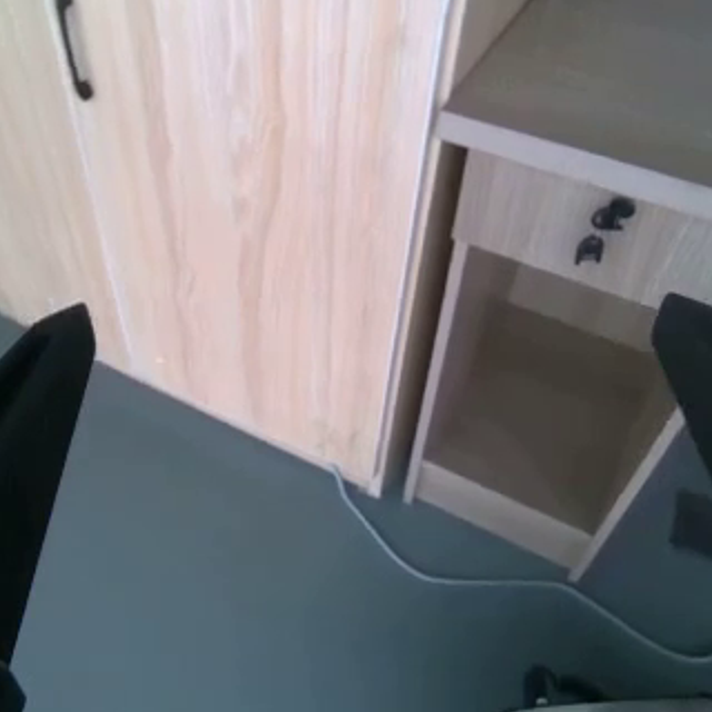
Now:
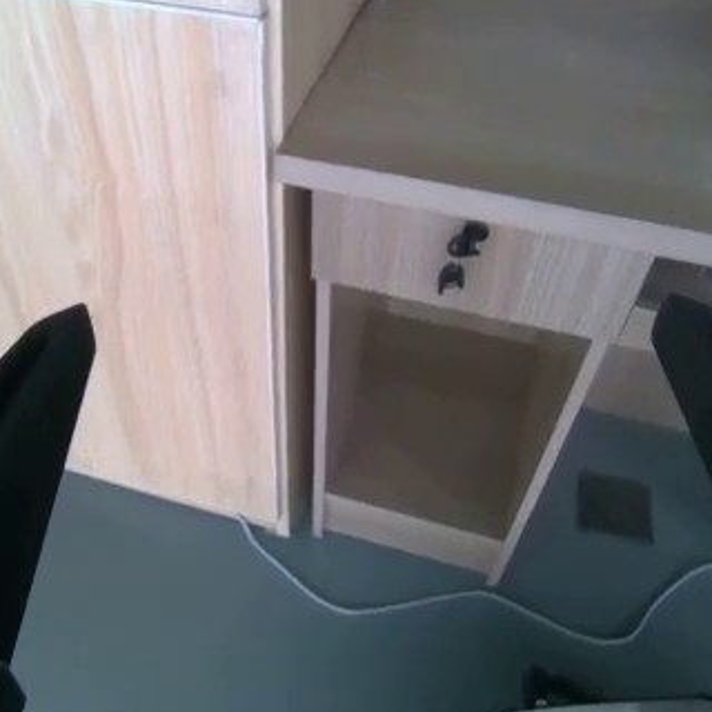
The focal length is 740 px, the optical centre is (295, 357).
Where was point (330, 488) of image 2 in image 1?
[428, 456]
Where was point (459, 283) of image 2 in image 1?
[597, 257]
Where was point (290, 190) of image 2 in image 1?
[447, 146]
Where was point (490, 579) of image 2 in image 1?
[572, 574]
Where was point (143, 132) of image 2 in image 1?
[320, 78]
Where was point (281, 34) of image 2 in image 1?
out of view
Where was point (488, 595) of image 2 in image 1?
[567, 589]
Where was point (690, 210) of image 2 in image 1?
out of view
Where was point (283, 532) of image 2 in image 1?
[375, 493]
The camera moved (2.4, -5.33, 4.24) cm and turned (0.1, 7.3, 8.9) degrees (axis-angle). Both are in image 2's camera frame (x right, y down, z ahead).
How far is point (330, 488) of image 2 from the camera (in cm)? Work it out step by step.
Match in image 1: (428, 456)
Lens distortion: small
Without the rotation = (428, 456) rotated by (-0.1, -7.3, -8.9) degrees = (346, 442)
Disparity in y = 442 - 488 = -46 px
Pixels from centre = 442 - 357 = 85 px
Depth = (focal length × move down - pixels from centre × move ahead) / disparity = (740 × (-5.33) - 85 × 4.24) / (-46) = (-3944.2 - 360.4) / (-46) = -4304.6 / (-46) = 93.6 cm
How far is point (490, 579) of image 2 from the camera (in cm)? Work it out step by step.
Match in image 1: (572, 574)
Lens distortion: small
Without the rotation = (572, 574) rotated by (-0.1, -7.3, -8.9) degrees = (498, 530)
Disparity in y = 530 - 579 = -49 px
Pixels from centre = 530 - 357 = 173 px
Depth = (focal length × move down - pixels from centre × move ahead) / disparity = (740 × (-5.33) - 173 × 4.24) / (-49) = (-3944.2 - 733.52) / (-49) = -4677.72 / (-49) = 95.5 cm
